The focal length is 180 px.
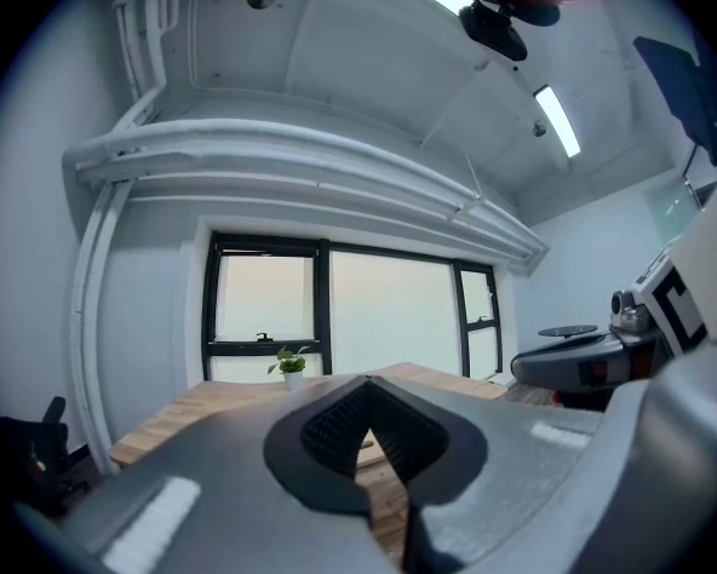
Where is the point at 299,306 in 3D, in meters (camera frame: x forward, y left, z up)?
(1.442, 0.474, -0.162)

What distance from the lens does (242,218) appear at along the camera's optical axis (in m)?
1.096

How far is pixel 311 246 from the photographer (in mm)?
1514

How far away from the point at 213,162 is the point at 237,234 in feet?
1.998

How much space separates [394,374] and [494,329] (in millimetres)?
2362

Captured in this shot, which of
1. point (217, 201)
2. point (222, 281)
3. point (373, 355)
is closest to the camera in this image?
point (217, 201)

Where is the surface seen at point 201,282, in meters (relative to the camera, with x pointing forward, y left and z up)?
(1.078, 1.108, 0.029)

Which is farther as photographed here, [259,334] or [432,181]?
[259,334]

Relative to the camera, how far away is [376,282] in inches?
69.24

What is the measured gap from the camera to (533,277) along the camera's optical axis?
2.563 m

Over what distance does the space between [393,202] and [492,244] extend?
1.817 meters

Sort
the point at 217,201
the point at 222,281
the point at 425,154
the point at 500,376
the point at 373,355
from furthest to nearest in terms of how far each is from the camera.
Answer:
the point at 500,376, the point at 425,154, the point at 373,355, the point at 222,281, the point at 217,201

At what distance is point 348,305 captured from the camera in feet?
5.284

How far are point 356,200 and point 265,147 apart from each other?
2.513 feet

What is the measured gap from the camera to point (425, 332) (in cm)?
188.9

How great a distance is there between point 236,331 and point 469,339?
100.57 inches

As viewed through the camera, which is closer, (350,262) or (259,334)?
(259,334)

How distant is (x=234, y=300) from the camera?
125.8 centimetres

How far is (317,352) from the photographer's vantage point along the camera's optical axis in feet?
4.556

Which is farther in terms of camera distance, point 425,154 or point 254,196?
point 425,154

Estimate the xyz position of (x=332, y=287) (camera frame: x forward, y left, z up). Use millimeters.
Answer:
(1586, 227, -6)

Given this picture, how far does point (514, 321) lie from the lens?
219.4 cm

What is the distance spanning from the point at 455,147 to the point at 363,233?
1.961 m
